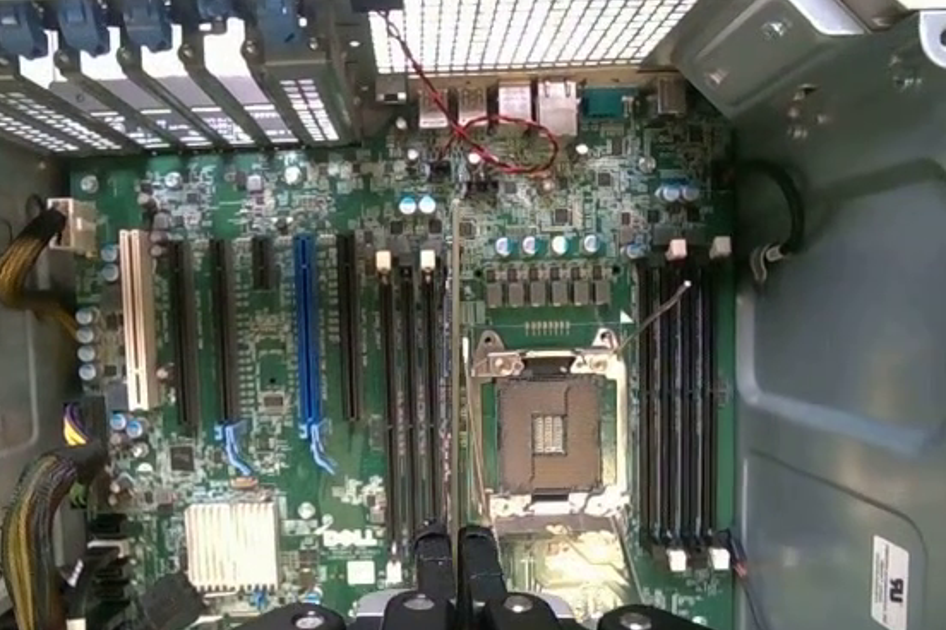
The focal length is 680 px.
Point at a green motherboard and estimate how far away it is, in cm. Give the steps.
Location: (388, 336)
Opposite edges: (81, 374), (732, 359)
Span in pixels = sqrt((732 - 81)^2 + (374 - 359)^2) = 651 px
True span: about 31.7 cm
Distance = focal length * true span / span in pixels = 680 * 31.7 / 651 = 33.1 cm
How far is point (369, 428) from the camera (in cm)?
33.4
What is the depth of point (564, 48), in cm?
26.3
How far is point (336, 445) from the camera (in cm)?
33.5
